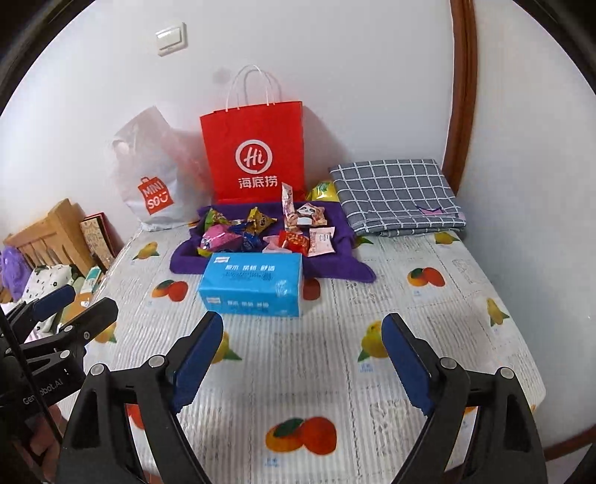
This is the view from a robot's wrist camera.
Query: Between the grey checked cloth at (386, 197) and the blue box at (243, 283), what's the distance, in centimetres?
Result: 40.6 centimetres
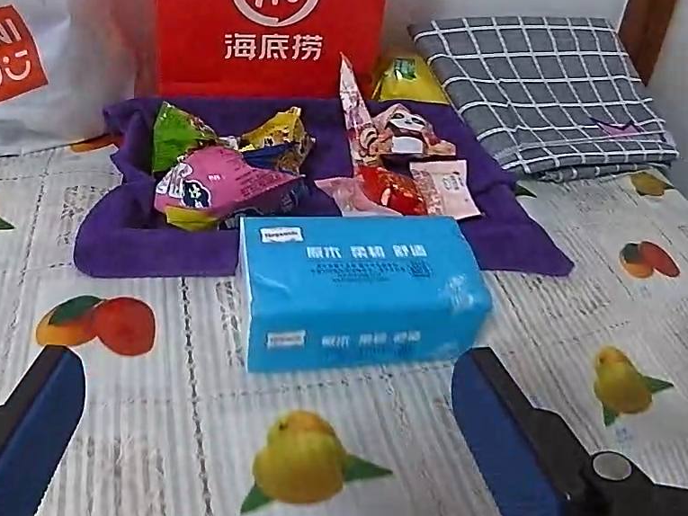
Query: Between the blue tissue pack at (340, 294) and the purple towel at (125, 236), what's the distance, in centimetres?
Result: 15.7 centimetres
